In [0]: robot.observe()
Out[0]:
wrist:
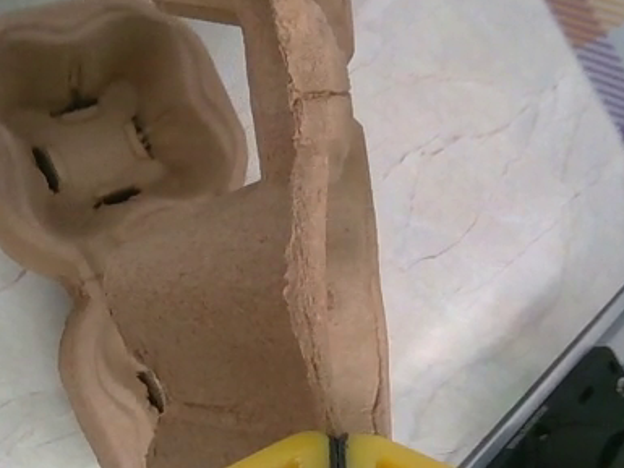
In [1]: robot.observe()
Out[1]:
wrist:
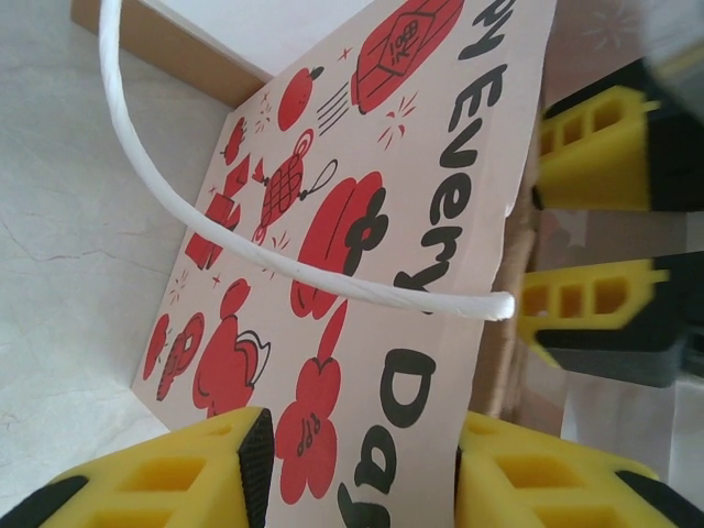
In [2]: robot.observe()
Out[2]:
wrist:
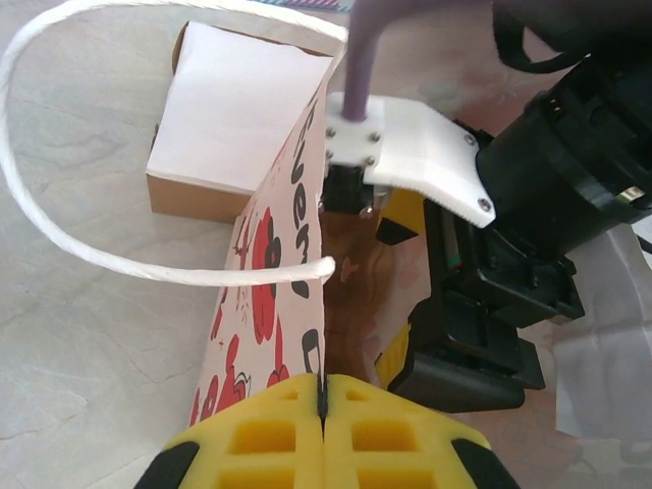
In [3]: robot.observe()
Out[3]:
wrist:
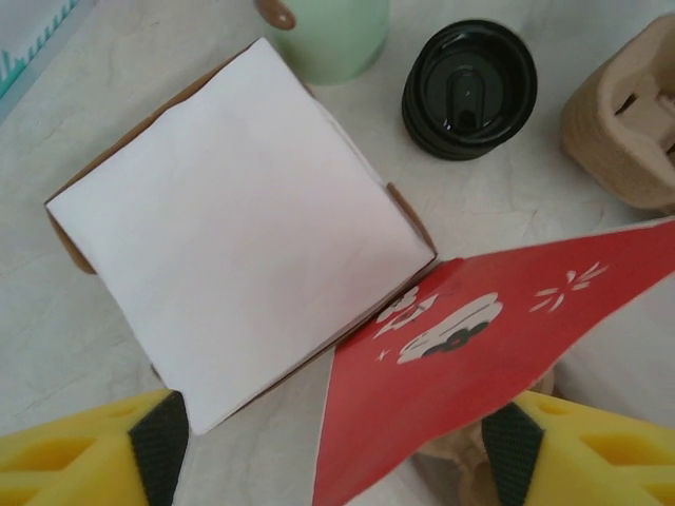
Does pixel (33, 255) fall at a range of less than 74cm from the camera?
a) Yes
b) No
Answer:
a) Yes
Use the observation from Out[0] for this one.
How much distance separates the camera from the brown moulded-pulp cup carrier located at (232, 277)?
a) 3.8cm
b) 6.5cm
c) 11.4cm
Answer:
c) 11.4cm
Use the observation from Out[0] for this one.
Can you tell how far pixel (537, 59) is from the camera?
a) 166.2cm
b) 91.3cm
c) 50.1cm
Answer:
c) 50.1cm
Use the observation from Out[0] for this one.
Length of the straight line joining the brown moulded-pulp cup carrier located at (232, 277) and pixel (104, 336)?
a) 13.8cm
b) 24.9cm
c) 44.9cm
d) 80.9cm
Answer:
a) 13.8cm
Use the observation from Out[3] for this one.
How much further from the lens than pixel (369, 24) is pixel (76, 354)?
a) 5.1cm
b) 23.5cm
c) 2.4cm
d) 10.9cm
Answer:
a) 5.1cm
